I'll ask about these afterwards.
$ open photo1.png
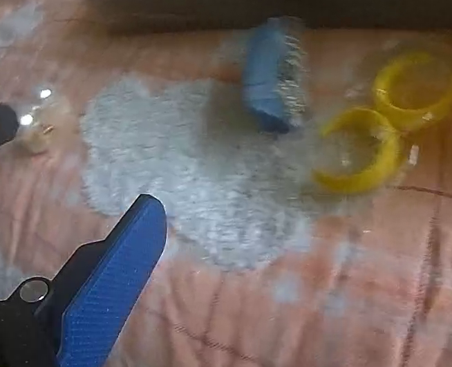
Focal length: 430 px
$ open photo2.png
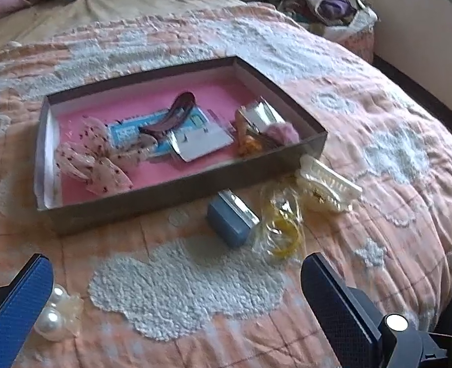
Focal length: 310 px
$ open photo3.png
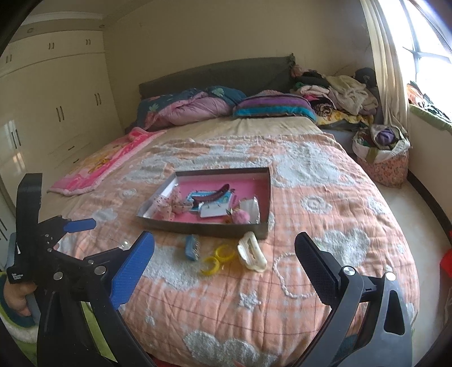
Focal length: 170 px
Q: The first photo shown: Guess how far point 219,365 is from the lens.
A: 16.1 centimetres
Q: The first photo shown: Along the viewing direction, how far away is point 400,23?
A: 17.6 centimetres
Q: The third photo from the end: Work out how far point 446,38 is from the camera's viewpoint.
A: 16.6 centimetres
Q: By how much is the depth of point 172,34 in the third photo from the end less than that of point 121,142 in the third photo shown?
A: 115.0 centimetres
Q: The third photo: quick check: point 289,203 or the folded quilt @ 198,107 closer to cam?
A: Point 289,203
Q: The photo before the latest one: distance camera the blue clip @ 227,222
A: 25.8 centimetres
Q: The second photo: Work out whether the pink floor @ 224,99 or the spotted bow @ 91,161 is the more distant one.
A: The pink floor
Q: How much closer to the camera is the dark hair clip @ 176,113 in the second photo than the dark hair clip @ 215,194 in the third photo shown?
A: 7.6 centimetres
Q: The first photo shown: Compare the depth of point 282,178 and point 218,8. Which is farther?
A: Point 218,8
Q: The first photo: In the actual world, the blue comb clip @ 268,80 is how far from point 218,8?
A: 7.1 centimetres
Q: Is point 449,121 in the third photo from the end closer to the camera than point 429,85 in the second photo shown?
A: Yes
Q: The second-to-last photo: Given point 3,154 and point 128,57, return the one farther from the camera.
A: Point 128,57
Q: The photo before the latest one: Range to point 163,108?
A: 40.0 centimetres
